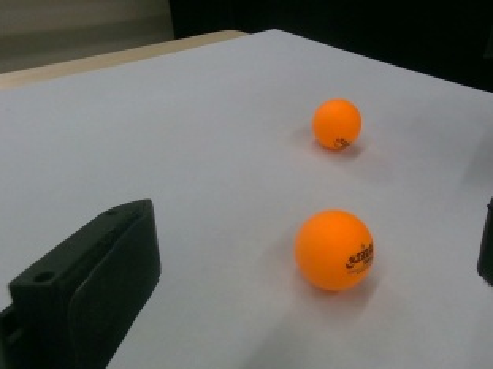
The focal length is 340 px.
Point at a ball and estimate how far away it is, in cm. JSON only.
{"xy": [333, 241], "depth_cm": 15.7}
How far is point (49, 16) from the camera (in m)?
1.231
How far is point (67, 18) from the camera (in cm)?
127.2
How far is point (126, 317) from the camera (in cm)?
6.9
